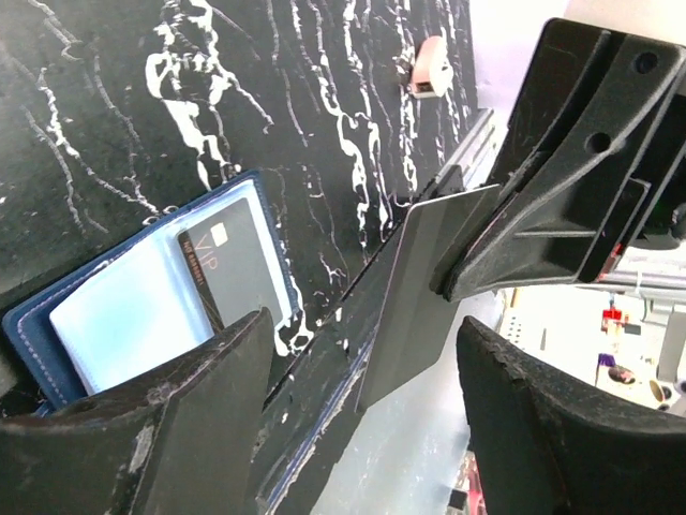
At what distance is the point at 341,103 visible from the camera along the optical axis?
36.9 centimetres

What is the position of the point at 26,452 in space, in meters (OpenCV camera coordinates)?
(-0.032, 0.020, 0.048)

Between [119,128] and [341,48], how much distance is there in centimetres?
20.8

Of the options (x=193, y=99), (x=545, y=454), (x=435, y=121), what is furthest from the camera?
(x=435, y=121)

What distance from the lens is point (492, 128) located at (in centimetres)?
74.7

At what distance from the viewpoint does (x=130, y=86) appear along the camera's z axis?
0.216 m

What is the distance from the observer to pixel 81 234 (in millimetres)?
202

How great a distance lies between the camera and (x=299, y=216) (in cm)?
33.4

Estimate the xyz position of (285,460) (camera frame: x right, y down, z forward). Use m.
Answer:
(-0.042, 0.150, 0.343)

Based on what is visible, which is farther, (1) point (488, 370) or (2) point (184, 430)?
(1) point (488, 370)

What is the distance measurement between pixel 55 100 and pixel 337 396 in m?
0.297

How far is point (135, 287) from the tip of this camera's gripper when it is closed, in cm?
11.7

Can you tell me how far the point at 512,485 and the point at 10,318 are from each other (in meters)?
0.175

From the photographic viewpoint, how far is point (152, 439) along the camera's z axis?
0.068 m

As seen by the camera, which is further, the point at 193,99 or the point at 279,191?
the point at 279,191

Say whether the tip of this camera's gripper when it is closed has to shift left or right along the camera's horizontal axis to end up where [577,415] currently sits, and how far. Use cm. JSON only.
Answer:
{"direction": "right", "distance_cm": 2.8}

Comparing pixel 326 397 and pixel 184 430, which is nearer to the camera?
pixel 184 430

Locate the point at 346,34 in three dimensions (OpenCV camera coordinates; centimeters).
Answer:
(0.3, -17.6, 36.7)

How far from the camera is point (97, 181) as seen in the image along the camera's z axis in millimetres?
206

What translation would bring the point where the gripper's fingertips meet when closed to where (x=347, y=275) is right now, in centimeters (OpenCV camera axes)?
(-0.1, -0.4, 25.1)

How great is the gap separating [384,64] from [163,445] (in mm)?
414

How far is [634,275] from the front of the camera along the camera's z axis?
2.503 ft

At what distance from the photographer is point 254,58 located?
282 mm

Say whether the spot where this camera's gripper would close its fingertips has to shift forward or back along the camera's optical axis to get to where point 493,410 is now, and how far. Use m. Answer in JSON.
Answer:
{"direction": "back", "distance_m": 0.051}

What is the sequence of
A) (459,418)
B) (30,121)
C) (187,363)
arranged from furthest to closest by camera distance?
(459,418), (30,121), (187,363)

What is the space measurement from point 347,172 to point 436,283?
0.237m

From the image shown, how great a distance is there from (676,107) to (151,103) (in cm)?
23.2
